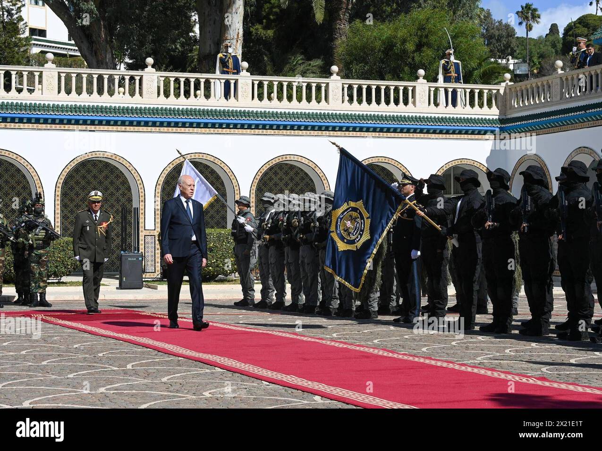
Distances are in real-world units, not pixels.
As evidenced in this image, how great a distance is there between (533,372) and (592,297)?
9.33 ft

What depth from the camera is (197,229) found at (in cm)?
1200

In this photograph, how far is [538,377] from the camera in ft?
26.8

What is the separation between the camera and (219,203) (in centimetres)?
2622

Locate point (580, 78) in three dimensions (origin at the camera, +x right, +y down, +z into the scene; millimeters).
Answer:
(6743, -3554, 23871)

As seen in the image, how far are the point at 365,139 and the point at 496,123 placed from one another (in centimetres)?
377

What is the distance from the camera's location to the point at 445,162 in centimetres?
2644

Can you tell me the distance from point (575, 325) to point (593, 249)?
0.96 m

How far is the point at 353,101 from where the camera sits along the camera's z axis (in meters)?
25.9

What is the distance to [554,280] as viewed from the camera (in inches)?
970

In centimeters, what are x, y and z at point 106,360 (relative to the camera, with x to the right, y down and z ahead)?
(-184, 128, 933)

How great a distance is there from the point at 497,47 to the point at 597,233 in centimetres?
6365

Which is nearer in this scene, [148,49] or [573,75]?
[573,75]

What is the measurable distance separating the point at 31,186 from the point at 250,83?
19.7 ft

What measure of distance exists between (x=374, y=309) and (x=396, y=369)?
519 cm

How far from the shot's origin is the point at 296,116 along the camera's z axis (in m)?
25.3

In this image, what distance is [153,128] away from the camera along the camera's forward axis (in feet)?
79.8

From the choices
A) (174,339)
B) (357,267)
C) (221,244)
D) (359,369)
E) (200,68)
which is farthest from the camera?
(200,68)

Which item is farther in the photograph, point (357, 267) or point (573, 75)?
point (573, 75)

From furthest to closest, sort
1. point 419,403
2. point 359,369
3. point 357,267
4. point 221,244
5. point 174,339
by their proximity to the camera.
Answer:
point 221,244 → point 357,267 → point 174,339 → point 359,369 → point 419,403

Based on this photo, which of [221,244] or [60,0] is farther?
[60,0]

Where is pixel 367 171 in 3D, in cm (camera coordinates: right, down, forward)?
(89, -72, 1315)

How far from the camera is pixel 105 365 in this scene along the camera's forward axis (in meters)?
8.97
